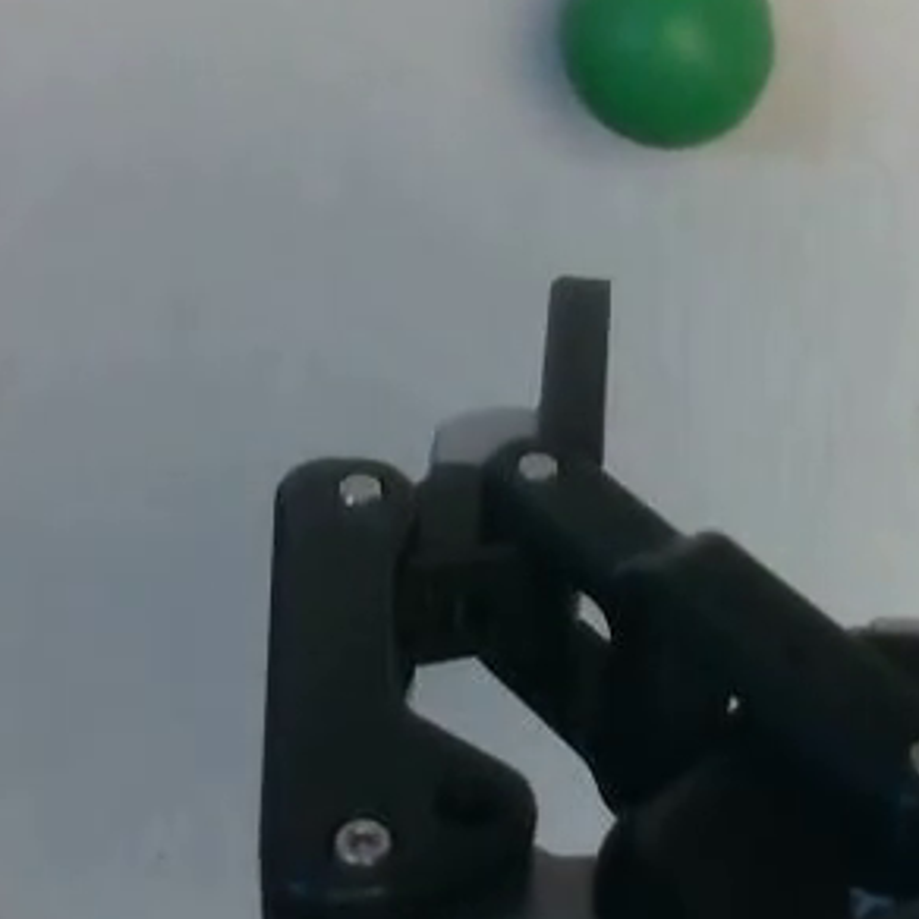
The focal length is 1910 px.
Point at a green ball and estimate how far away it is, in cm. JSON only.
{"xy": [668, 39], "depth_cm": 37.4}
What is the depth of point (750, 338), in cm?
45.1
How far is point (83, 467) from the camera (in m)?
0.489
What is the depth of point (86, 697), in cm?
53.4
